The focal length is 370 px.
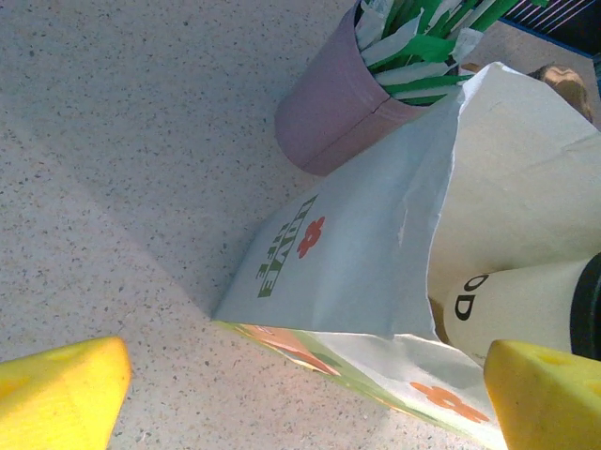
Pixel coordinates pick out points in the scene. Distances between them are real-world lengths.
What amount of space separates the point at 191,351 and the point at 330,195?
0.203m

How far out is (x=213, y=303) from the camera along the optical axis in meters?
0.330

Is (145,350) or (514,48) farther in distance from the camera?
(514,48)

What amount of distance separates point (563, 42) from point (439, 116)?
0.780m

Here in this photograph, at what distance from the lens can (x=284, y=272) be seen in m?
0.207

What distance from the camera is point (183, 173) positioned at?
1.124 ft

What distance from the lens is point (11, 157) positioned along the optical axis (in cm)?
28.9

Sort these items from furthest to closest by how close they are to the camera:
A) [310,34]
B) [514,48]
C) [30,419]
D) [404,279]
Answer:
1. [514,48]
2. [310,34]
3. [404,279]
4. [30,419]

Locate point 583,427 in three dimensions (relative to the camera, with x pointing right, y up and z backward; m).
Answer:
(0.048, -0.035, -0.062)

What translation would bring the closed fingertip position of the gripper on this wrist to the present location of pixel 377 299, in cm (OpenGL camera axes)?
(2.4, 1.0, -2.5)

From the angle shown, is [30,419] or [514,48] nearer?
[30,419]

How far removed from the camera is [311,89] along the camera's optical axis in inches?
12.30

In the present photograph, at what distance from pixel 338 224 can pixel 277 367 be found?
8.82 inches

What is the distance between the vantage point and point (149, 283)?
1.023ft

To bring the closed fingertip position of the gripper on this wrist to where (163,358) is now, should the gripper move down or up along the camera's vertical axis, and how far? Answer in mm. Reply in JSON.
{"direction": "down", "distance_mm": 78}

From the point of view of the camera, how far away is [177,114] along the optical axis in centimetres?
35.2

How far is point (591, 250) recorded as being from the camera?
214 mm

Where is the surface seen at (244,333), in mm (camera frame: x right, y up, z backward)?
(-46, -89, -300)

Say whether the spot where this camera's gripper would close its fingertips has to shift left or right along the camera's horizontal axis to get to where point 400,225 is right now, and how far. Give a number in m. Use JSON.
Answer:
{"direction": "right", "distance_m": 0.033}

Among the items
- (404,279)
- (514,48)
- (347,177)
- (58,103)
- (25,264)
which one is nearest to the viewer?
(404,279)

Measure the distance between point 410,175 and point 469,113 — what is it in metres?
0.048

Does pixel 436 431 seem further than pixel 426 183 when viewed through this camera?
Yes

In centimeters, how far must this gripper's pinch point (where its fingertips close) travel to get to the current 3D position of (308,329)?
5.4

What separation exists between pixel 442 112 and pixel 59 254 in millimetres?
297

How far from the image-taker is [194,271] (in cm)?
32.9

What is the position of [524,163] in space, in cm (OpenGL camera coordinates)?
(10.9, 3.0, -17.7)

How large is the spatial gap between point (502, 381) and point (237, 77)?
375mm
